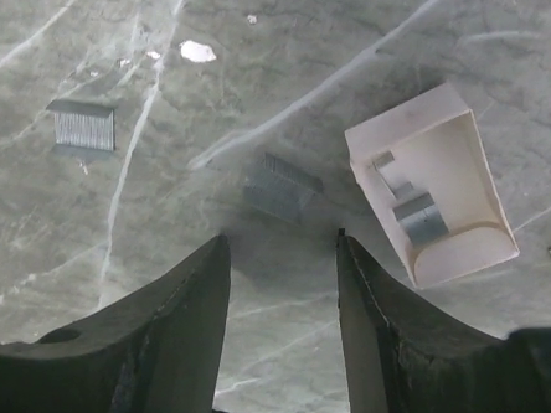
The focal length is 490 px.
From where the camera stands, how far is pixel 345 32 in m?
0.112

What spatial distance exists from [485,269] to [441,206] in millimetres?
33

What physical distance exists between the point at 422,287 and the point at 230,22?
91 mm

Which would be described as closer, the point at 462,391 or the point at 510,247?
the point at 462,391

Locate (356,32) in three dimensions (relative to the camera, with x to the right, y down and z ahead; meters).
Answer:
(0.019, -0.041, 0.112)

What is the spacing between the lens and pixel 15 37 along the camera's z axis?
0.376 feet

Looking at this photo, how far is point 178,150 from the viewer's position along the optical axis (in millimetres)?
132

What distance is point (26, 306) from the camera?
0.169m

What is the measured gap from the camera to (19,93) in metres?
0.123

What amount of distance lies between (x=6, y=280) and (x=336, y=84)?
12.3cm

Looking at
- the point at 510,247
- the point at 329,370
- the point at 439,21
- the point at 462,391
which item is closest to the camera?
the point at 462,391

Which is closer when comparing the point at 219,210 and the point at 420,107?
the point at 420,107

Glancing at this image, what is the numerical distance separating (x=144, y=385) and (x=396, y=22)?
9.2cm

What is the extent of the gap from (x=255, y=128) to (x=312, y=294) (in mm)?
65

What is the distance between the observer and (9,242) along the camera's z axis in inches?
5.99

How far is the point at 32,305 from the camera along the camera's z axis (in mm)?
169

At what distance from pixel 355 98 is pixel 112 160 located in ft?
0.221

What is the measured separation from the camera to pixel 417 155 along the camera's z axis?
132 mm

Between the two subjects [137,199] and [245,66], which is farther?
[137,199]

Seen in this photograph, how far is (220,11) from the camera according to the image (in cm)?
11.0

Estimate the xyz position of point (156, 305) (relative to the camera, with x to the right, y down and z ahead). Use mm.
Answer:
(-22, 18, 92)

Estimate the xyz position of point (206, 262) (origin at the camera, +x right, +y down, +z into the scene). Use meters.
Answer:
(-0.016, 0.013, 0.118)

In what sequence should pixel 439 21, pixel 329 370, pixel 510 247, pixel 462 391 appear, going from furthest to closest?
1. pixel 329 370
2. pixel 510 247
3. pixel 439 21
4. pixel 462 391
